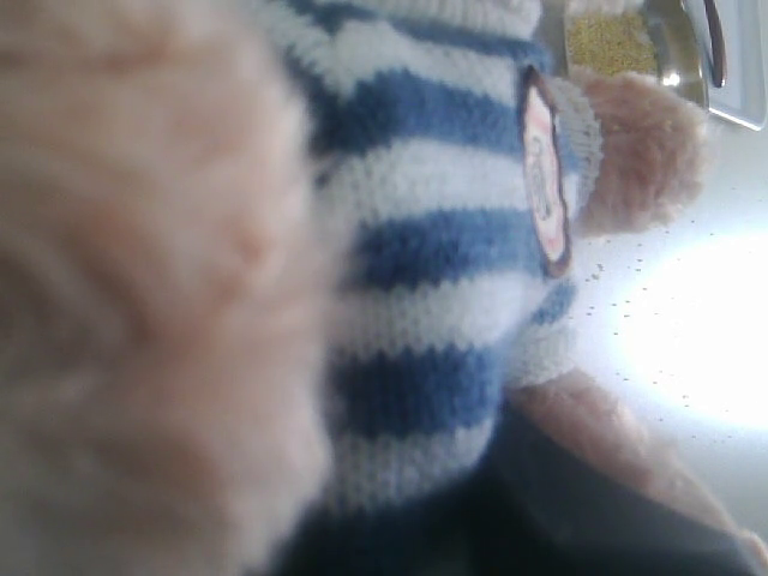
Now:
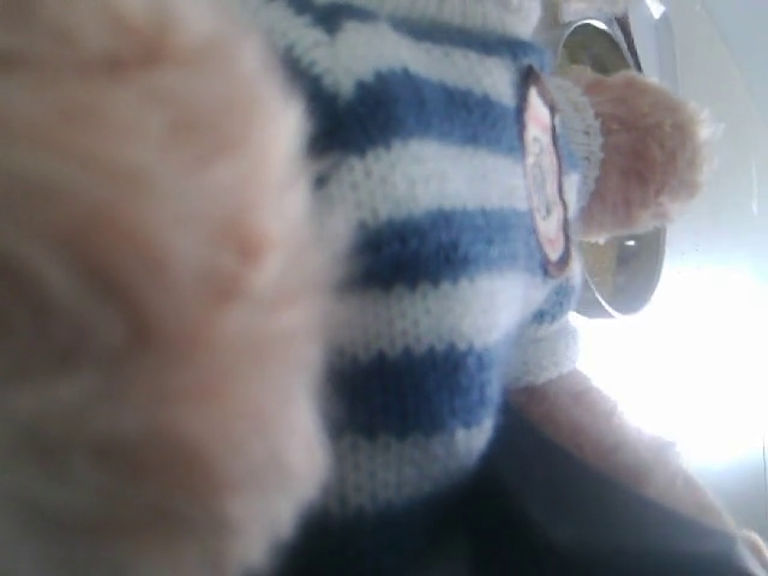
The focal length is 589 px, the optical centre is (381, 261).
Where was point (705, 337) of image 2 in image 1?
out of view
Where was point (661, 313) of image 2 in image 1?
[728, 239]
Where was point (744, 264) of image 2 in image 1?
out of view
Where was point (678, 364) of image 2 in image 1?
[749, 290]
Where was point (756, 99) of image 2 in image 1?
out of view
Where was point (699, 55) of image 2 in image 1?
out of view
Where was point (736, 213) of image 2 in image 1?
out of view
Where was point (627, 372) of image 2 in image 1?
[683, 291]
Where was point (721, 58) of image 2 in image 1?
out of view
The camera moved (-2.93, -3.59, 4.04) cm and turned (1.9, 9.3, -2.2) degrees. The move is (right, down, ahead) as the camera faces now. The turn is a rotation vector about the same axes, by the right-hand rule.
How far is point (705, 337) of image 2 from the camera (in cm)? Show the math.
In image 1: out of view, so can't triangulate
Estimated depth ≈ 59.2 cm
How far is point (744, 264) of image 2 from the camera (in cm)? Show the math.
In image 1: out of view, so can't triangulate
Estimated depth ≈ 76.3 cm
